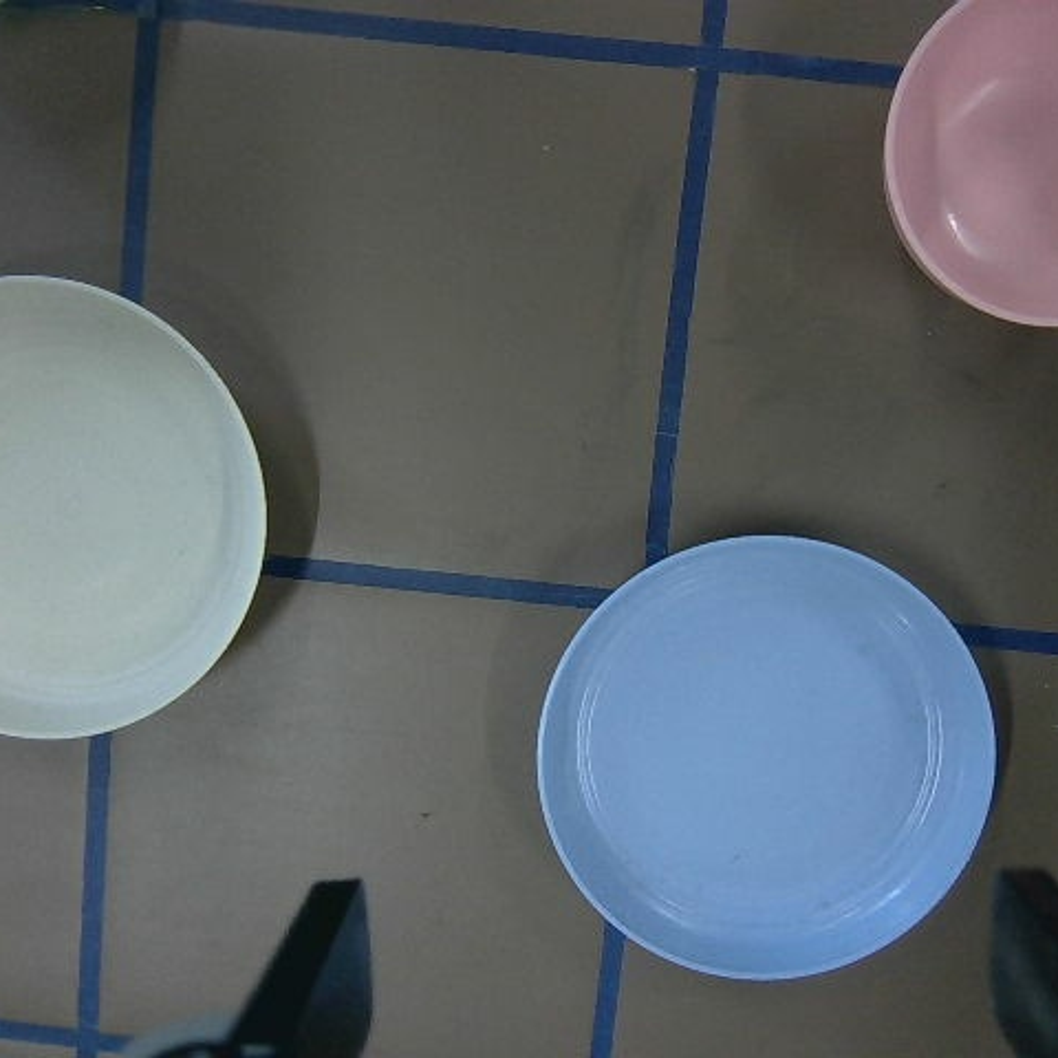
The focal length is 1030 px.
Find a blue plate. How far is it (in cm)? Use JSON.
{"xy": [765, 728], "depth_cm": 46.8}
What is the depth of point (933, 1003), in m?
0.482
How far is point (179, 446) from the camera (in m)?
0.453
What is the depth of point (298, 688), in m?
0.472
